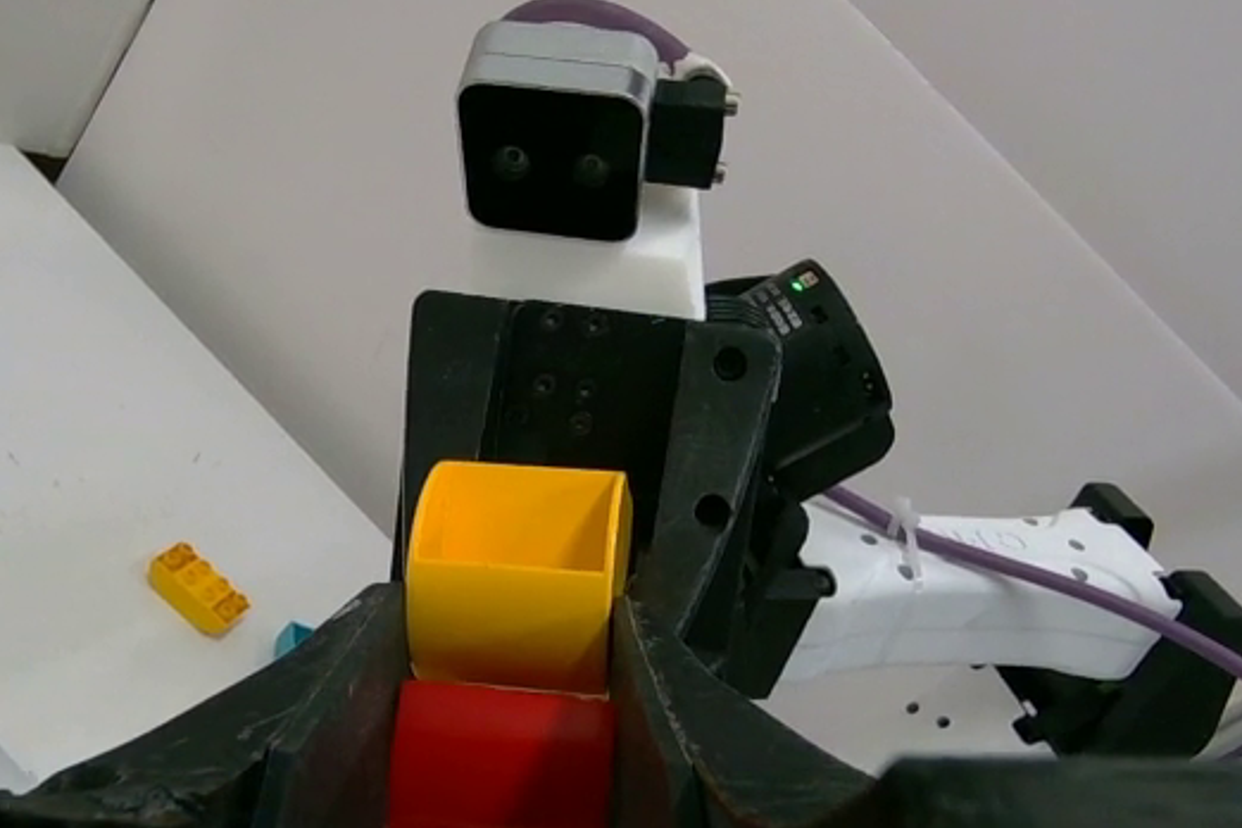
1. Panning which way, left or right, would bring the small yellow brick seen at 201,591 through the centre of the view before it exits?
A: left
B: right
A
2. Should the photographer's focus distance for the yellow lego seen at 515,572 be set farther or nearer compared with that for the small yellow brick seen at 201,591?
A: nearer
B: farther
A
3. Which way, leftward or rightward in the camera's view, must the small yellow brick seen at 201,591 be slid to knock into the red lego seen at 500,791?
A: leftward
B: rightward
B
